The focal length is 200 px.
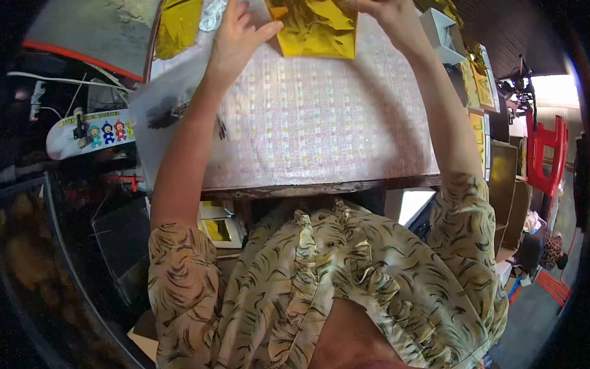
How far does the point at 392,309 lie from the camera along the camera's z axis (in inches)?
6.48

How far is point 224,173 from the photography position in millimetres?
349

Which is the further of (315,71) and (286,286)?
(315,71)

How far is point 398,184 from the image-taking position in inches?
14.51

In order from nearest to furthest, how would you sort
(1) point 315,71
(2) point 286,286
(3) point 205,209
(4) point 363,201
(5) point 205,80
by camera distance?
(2) point 286,286, (5) point 205,80, (1) point 315,71, (4) point 363,201, (3) point 205,209

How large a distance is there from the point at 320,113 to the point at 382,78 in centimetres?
15.8

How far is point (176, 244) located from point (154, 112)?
28.2 centimetres

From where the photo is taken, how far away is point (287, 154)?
35.3 cm

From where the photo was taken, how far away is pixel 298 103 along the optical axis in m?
0.341

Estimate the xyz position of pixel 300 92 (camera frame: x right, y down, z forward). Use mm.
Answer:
(10, -169, 336)

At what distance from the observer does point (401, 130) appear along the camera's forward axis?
0.350 meters

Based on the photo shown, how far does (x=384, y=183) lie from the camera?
366 millimetres

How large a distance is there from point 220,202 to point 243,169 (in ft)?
1.887

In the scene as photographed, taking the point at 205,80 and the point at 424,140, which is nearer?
the point at 205,80

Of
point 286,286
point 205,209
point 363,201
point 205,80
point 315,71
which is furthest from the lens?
point 205,209

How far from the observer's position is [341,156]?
357 mm

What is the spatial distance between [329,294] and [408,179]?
29.4 centimetres

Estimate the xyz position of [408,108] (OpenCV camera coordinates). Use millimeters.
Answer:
(240, -159, 343)

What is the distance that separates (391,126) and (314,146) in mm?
167

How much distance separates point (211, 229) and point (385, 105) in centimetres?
90.0

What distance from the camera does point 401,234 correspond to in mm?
240

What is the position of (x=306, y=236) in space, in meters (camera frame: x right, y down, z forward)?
(0.015, 0.068, 0.253)
